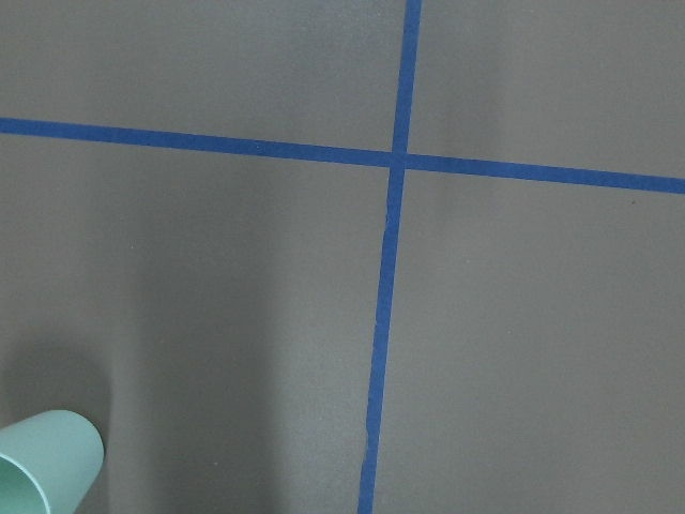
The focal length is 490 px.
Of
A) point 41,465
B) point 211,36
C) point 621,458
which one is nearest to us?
point 41,465

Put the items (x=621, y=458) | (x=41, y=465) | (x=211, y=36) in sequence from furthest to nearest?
(x=621, y=458), (x=211, y=36), (x=41, y=465)

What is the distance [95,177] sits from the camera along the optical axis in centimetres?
32.0

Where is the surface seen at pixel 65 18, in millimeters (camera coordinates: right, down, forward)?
(-177, -151, 314)

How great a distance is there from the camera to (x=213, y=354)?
330mm

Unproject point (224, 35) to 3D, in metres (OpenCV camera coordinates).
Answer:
(-0.076, -0.141, 0.316)

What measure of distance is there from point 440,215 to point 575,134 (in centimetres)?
10.3

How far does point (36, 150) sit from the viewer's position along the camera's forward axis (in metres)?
0.318

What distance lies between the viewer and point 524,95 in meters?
0.323

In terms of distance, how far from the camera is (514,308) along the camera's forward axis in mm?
332

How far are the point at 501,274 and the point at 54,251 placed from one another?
29.6 cm

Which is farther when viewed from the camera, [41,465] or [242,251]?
[242,251]

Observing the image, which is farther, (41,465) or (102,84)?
(102,84)

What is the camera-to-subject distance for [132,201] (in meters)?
0.322

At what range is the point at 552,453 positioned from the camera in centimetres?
33.9

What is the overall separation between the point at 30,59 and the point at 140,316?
0.588 ft

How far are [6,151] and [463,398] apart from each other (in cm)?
34.2

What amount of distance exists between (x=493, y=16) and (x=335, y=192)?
153 millimetres

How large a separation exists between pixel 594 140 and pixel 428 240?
0.127 m

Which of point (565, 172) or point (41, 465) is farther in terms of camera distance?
point (565, 172)

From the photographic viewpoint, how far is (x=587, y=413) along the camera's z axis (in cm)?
33.8

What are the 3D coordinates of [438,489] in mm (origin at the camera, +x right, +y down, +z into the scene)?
(66, 161, 339)

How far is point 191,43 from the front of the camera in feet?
1.038
